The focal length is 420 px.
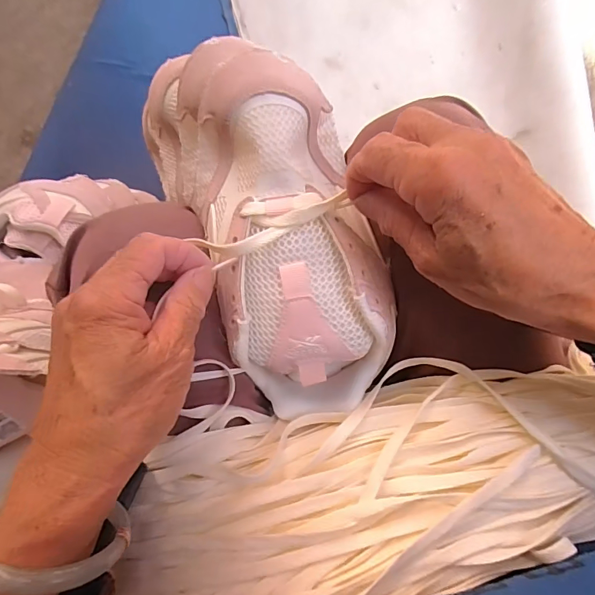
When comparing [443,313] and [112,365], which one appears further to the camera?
[443,313]

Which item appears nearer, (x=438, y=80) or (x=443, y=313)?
(x=443, y=313)

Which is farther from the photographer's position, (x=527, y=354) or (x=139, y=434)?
(x=527, y=354)

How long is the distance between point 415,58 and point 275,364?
67.7cm

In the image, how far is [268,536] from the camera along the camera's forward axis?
242mm

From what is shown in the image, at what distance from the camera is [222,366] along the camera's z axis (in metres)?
0.259

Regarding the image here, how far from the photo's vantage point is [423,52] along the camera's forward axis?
2.338 ft

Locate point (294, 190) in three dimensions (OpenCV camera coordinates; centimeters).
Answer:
(-0.2, -6.0, 23.7)

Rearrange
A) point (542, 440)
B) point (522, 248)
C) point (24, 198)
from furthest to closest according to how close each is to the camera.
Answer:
point (24, 198)
point (542, 440)
point (522, 248)

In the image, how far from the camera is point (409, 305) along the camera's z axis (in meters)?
0.273

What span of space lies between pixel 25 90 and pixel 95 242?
611mm

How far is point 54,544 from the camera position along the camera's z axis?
6.29 inches

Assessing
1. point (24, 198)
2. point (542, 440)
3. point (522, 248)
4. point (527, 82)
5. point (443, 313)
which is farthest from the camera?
point (527, 82)

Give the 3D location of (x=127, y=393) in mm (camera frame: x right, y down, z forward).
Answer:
(-70, 40, 173)

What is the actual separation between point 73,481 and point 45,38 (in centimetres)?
80.9

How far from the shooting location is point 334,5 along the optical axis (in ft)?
2.365

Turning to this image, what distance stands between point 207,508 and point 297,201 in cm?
18.6

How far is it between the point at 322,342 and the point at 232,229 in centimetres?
8.4

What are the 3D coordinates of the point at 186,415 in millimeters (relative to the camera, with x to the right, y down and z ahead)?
(-67, 71, 253)

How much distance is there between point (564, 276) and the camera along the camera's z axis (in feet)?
0.545

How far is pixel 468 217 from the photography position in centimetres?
17.1

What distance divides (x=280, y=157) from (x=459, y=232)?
0.347 feet

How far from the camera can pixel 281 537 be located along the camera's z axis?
9.53 inches
